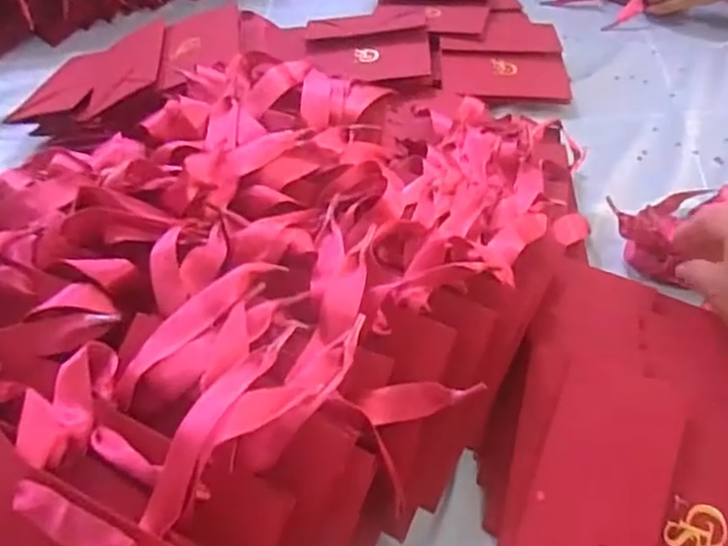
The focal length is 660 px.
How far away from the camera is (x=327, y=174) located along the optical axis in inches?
17.93

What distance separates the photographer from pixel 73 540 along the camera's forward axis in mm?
303

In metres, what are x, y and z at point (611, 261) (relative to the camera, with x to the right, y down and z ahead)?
(0.206, -0.010, 0.530)

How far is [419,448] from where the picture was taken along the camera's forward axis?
38.0cm

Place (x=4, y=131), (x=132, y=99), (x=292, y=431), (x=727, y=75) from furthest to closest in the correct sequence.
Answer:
1. (x=727, y=75)
2. (x=4, y=131)
3. (x=132, y=99)
4. (x=292, y=431)

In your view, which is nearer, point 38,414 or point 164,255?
point 38,414

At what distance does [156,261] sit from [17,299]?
8.8 cm

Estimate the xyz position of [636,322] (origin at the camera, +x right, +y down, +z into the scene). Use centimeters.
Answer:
(18.0, 3.2, 42.2)

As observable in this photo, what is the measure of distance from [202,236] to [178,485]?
0.153 meters

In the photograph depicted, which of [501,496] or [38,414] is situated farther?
[501,496]

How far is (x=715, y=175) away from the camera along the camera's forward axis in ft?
2.005

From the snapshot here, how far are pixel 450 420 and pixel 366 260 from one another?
105mm

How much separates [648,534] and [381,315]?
0.183 m

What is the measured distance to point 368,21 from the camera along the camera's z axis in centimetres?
75.5

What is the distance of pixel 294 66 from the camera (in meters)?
0.505

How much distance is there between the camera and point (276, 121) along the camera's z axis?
48.8cm

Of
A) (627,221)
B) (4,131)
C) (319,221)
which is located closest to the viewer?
(319,221)

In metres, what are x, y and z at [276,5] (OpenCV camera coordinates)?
(-0.116, -0.362, 0.867)

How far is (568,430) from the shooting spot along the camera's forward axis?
38.3cm

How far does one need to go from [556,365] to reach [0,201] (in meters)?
0.364

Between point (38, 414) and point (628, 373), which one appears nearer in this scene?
point (38, 414)

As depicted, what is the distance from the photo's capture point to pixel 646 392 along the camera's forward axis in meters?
0.381

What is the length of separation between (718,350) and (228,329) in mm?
299
